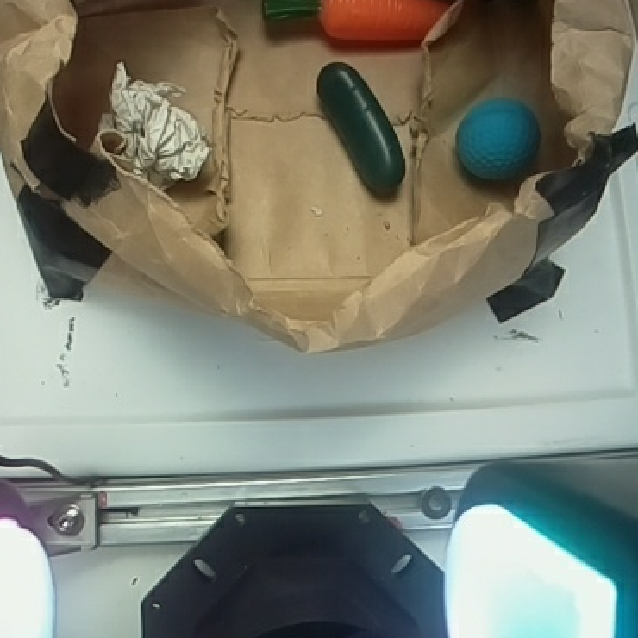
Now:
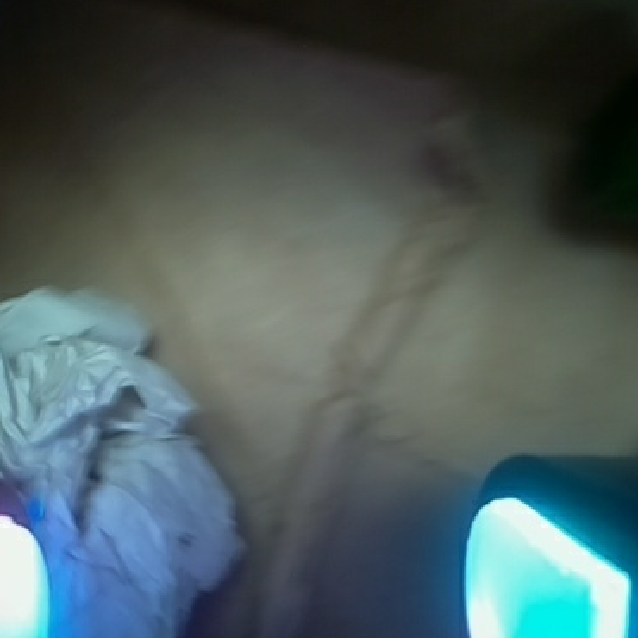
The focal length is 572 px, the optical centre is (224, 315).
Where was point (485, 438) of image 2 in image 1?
[269, 105]
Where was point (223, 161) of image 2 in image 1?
[161, 54]
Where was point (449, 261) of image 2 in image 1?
[239, 60]
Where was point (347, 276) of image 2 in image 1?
[210, 73]
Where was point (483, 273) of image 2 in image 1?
[250, 60]
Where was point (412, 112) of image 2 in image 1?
[212, 22]
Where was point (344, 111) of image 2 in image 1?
[192, 28]
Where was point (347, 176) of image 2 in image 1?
[200, 45]
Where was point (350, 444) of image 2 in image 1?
[229, 120]
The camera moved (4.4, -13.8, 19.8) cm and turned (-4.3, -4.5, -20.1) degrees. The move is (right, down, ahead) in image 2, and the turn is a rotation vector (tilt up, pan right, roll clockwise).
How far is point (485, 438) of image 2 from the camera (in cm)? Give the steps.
Match in image 1: (269, 105)
Lens distortion: small
With the camera's turn undone = (269, 105) rotated by (4.3, 4.5, 20.1) degrees = (396, 90)
Disparity in y = 90 - 438 = -348 px
Pixels from centre = 90 - 315 = -225 px
Depth = (focal length * move down - pixels from centre * move ahead) / disparity = (572 * (-13.8) - (-225) * 19.8) / (-348) = (-7893.6 - (-4455)) / (-348) = -3438.6 / (-348) = 9.9 cm
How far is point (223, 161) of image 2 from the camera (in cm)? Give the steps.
Match in image 1: (161, 54)
Lens distortion: small
With the camera's turn undone = (161, 54) rotated by (4.3, 4.5, 20.1) degrees = (308, 3)
Disparity in y = 3 - 161 = -158 px
Pixels from centre = 3 - 315 = -312 px
Depth = (focal length * move down - pixels from centre * move ahead) / disparity = (572 * (-13.8) - (-312) * 19.8) / (-158) = (-7893.6 - (-6177.6)) / (-158) = -1716 / (-158) = 10.9 cm
